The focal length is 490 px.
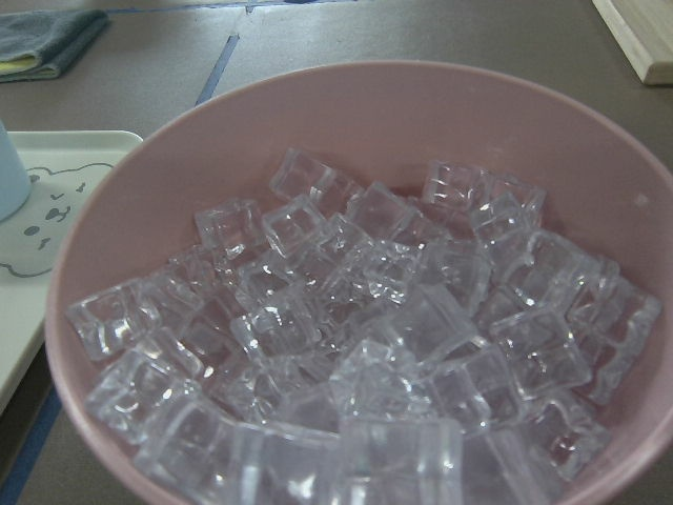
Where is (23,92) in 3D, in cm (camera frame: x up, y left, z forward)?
(14.8, 28.5, 44.2)

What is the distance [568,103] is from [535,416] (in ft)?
0.390

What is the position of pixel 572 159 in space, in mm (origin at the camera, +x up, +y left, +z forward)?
(38, -94, 195)

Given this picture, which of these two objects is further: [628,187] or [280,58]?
[280,58]

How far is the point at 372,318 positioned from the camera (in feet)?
0.625

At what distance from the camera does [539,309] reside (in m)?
0.164

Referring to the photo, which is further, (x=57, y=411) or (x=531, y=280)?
(x=57, y=411)

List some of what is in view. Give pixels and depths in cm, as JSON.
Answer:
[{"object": "ice", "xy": [358, 316], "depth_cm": 19.2}]

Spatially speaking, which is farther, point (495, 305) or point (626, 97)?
point (626, 97)

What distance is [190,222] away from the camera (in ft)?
0.715

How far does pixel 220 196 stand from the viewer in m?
0.227

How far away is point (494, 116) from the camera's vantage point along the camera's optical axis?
8.40 inches

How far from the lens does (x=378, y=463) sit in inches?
4.06

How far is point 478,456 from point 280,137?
16.9 centimetres

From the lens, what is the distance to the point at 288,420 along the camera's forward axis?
0.444 ft

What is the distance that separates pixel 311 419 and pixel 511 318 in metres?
0.077

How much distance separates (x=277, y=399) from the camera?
16.8 centimetres
